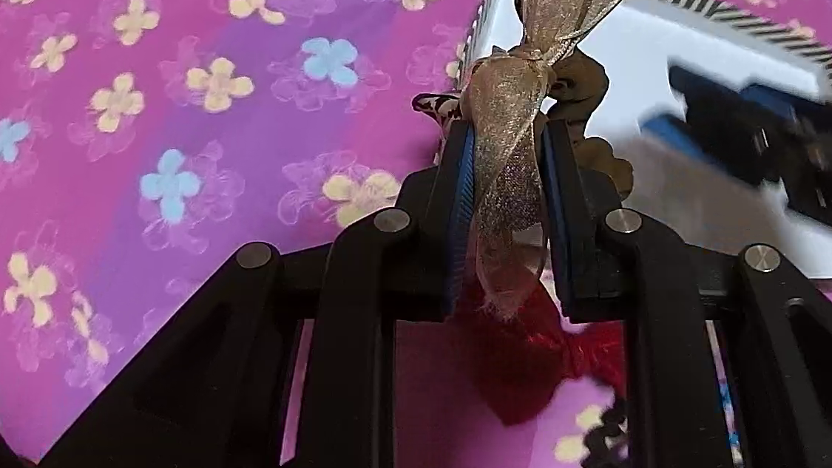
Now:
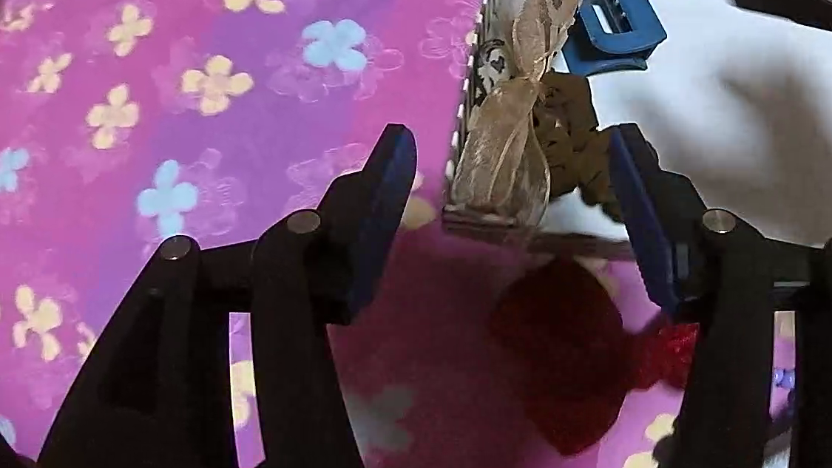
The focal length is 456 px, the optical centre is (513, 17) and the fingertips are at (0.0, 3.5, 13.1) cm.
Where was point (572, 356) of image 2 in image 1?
[516, 344]
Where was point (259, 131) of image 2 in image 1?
[259, 131]
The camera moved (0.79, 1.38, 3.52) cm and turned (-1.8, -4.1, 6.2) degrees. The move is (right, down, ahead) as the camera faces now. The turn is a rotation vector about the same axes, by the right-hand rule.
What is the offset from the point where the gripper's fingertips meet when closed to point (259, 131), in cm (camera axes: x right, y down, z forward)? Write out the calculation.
Match in image 1: (259, 131)
Lens distortion: noticeable, but triangulation still works here
Corrected for the turn = (259, 131) rotated by (1.8, 4.1, -6.2) degrees = (314, 136)
Parallax in x = 314 − 259 = 55 px
Pixels from centre = 314 − 513 = -199 px
Depth = (focal length × move right − pixels from centre × move ahead) ÷ parallax = (456 × 0.79 − (-199) × 3.52) ÷ 55 = (360.24 − (-700.48)) ÷ 55 = 1060.72 ÷ 55 = 19.3 cm
Right of the camera ≈ -12.5 cm
Down from the camera ≈ 5.6 cm
Offset = (right, down, depth) − fingertips = (-12.5, 5.6, 19.3) − (0.0, 3.5, 13.1) = (-12.5, 2.1, 6.2) cm
Between the fingers? no
